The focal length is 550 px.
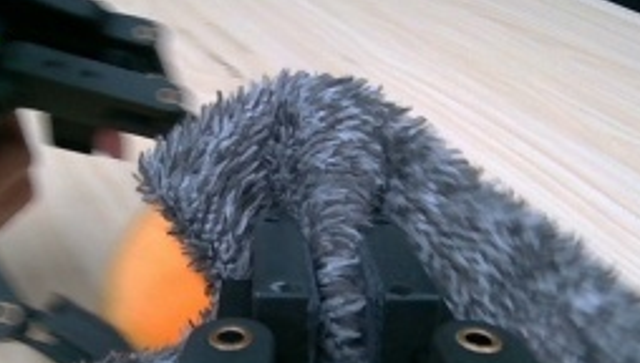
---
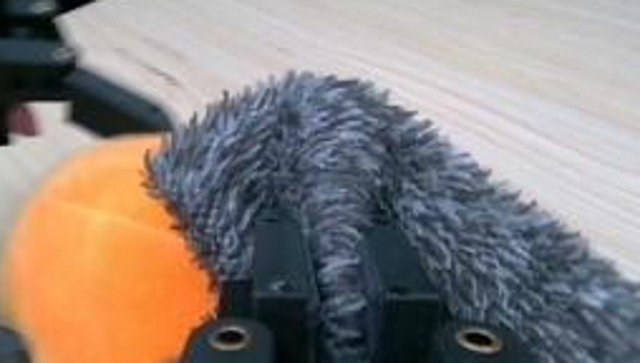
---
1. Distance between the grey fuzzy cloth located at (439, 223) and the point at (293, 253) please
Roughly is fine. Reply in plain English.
About 4 centimeters apart.
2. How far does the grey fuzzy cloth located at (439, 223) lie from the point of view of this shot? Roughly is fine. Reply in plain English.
About 11 centimeters from the camera.
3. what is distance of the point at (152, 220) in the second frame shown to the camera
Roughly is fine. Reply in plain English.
Depth: 12 centimeters.
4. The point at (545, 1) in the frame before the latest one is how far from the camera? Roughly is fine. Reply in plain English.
Estimated at 51 centimeters.
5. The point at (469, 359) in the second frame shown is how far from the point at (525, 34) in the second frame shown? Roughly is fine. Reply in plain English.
Roughly 38 centimeters.
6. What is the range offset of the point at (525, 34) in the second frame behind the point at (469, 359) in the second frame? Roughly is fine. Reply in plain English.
34 centimeters more distance.
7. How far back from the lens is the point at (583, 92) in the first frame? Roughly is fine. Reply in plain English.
Roughly 40 centimeters from the viewpoint.
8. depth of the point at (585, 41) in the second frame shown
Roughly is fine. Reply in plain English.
Maybe 39 centimeters.
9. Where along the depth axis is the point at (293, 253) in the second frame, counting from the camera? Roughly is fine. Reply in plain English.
Approximately 9 centimeters.
